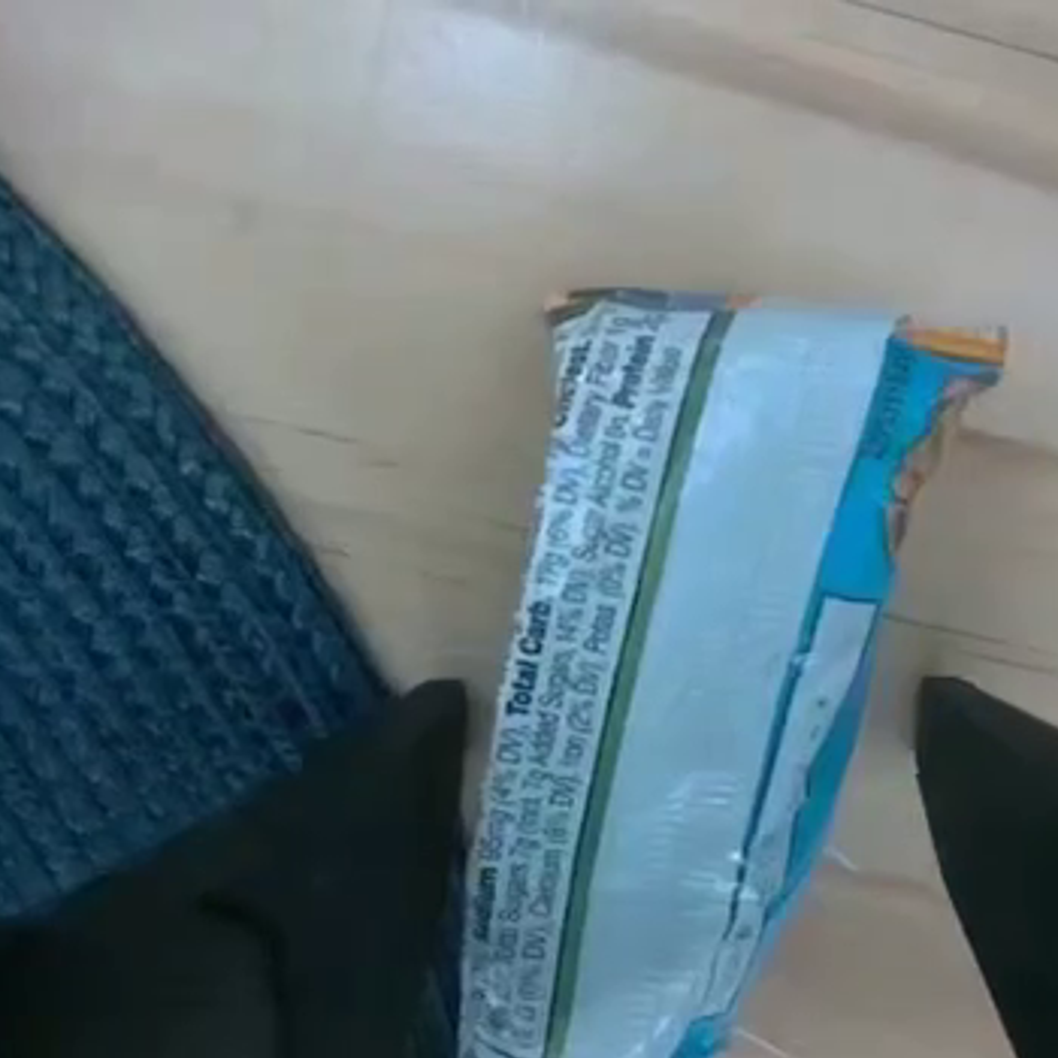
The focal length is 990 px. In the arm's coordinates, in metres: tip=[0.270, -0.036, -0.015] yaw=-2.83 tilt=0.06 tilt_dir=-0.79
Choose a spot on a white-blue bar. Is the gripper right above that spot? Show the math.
White-blue bar: pixel (702, 666)
Where the gripper would land: (689, 719)
Error right in the image ≈ 0.000 m
Error up in the image ≈ 0.015 m
Image right, in the arm's axes = (cos(yaw), sin(yaw)) = (cos(-2.83), sin(-2.83)) = (-0.952, -0.307)
Image up, in the arm's axes = (-sin(yaw), cos(yaw)) = (0.307, -0.952)
Move = error right * image right + error up * image up = 0.000 * (-0.952, -0.307) + 0.015 * (0.307, -0.952) = (0.005, -0.014) m
Target = tip + move = (0.270, -0.036) + (0.005, -0.014) = (0.275, -0.050) m
Distance to move = sqrt(0.005^2 + (-0.014)^2) = 0.015 m
Lined up (within 0.02 m)? 0.015 < 0.02, so yes
